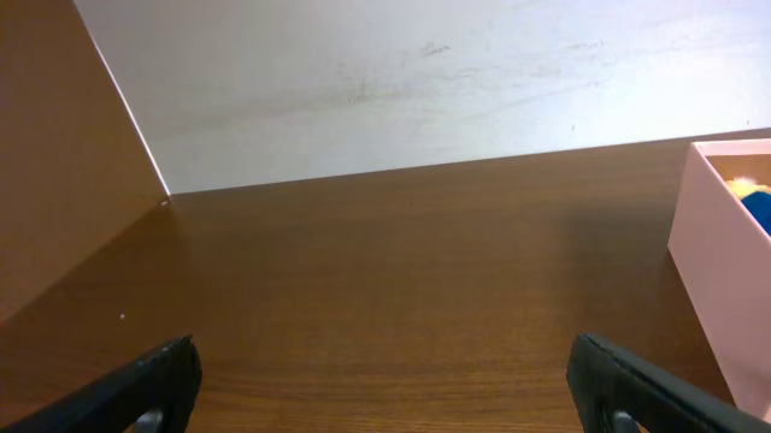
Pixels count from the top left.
If the gripper were to line up with the box at column 718, row 238, would it shift left or right? Use a full sentence. Answer: Horizontally, the box at column 718, row 238 is offset from the gripper to the right.
Along the direction of approach, how far does the box at column 718, row 238 lie ahead of the tips? Roughly is fine. Use a full sentence. Answer: Looking down the gripper's axis, the fingertips are behind the box at column 718, row 238 by 156mm.
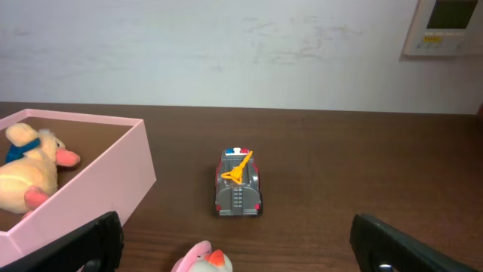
If the gripper were to line up with the box at column 106, row 185, would it shift left or right? Use a full sentence. Answer: Horizontally, the box at column 106, row 185 is offset from the gripper to the left.
Along the direction of approach, how far does the box at column 106, row 185 lie ahead of the tips? Roughly is fine. Use a full sentence. Answer: Looking down the gripper's axis, the fingertips are behind the box at column 106, row 185 by 141mm.
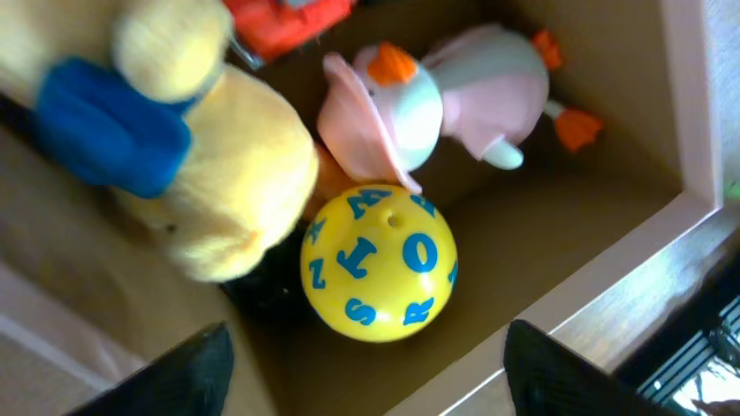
If the gripper were to line up with the pink-and-white duck toy at column 468, row 94, would it shift left or right? Use a full sentence. Answer: Horizontally, the pink-and-white duck toy at column 468, row 94 is offset from the gripper to the right.
Along the direction of approach, how far does the pink-and-white duck toy at column 468, row 94 lie ahead of the tips? Roughly is fine. Use a full sentence. Answer: Looking down the gripper's axis, the fingertips are behind the pink-and-white duck toy at column 468, row 94 by 89mm.
